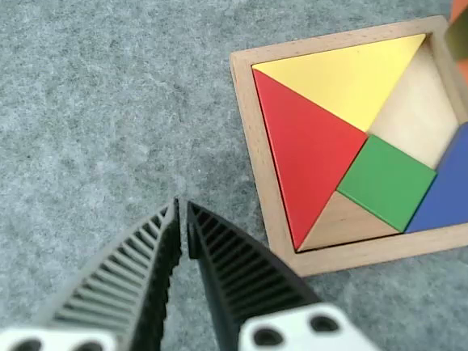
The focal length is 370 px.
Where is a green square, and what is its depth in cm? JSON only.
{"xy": [385, 182], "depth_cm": 16.7}
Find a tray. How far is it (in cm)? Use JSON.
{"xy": [248, 132], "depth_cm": 17.4}
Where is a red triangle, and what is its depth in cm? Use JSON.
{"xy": [305, 143], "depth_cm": 17.1}
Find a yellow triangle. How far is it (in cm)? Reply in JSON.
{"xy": [349, 76], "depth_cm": 17.8}
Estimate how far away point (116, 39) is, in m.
0.187
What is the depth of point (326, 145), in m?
0.171
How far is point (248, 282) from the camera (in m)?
0.089
